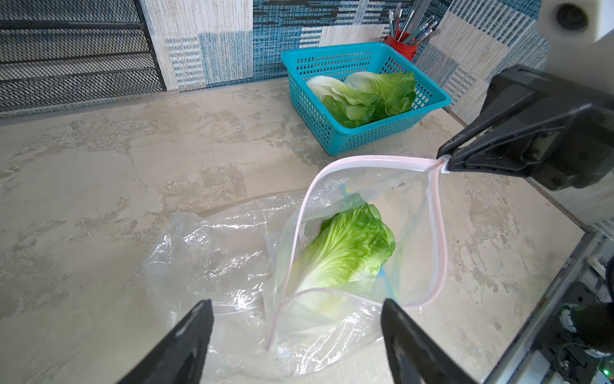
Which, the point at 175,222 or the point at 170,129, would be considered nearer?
the point at 175,222

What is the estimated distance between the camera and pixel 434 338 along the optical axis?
32.6 cm

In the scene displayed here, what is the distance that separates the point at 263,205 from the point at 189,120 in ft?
0.81

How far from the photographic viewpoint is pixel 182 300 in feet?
0.96

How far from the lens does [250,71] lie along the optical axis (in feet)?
1.93

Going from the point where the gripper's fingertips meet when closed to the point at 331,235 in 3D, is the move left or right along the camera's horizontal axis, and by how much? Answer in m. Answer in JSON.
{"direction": "right", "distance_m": 0.042}

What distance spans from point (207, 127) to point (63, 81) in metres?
0.25

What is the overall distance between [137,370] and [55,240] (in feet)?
1.25

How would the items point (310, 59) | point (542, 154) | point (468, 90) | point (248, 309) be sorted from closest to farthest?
1. point (542, 154)
2. point (248, 309)
3. point (310, 59)
4. point (468, 90)

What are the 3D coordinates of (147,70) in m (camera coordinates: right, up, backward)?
(-0.304, 0.221, -0.438)

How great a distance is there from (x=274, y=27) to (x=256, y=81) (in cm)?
13.0

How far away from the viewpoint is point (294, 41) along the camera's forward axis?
592 millimetres

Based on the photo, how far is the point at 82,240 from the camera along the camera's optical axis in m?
0.31

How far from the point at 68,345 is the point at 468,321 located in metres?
0.55

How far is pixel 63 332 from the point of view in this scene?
25.4 cm

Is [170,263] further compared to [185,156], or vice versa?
[185,156]

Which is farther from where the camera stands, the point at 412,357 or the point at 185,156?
the point at 185,156

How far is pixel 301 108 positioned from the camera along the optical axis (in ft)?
1.65

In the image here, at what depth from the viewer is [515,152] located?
0.19 metres

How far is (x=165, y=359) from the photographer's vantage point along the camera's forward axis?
2.46 inches

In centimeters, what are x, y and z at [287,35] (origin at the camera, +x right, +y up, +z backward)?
(-2.6, 37.5, -57.0)

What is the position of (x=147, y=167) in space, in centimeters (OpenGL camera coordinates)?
(-26.8, 3.2, -38.6)

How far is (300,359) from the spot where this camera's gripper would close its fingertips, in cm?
24.7

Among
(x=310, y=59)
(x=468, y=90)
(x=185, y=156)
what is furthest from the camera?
(x=468, y=90)

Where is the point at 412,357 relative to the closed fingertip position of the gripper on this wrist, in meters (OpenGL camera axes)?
(0.041, -0.007, 0.019)

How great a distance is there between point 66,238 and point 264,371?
0.33 metres

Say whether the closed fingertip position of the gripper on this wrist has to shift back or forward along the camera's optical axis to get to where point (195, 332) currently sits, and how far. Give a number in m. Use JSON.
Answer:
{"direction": "back", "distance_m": 0.019}
